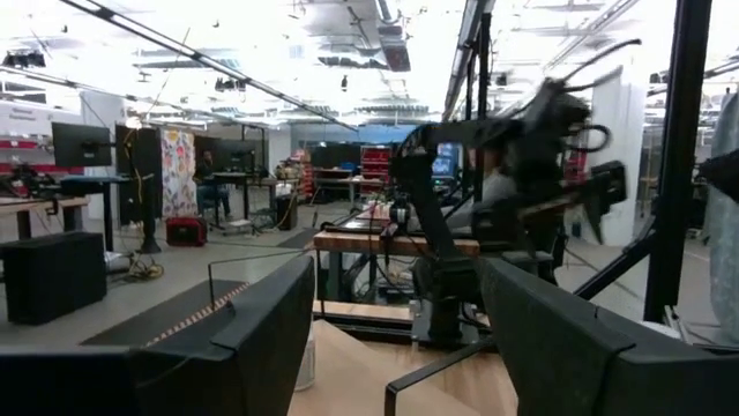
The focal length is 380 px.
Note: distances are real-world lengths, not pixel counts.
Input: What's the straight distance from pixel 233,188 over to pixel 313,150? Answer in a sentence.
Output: As the crow flies, pixel 233,188 to pixel 313,150 is 1.37 m.
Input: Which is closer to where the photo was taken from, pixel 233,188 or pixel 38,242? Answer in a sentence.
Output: Of pixel 233,188 and pixel 38,242, the lower depth value goes to pixel 38,242.
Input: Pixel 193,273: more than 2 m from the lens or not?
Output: Yep.
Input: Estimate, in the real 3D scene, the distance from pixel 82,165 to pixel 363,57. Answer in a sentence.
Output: The estimated distance from pixel 363,57 to pixel 82,165 is 3.53 m.
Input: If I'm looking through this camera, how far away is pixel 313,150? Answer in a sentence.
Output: The distance between the lens and pixel 313,150 is 5.62 m.
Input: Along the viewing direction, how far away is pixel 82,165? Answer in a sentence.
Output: Along the camera's viewing axis, pixel 82,165 is 3.61 m out.
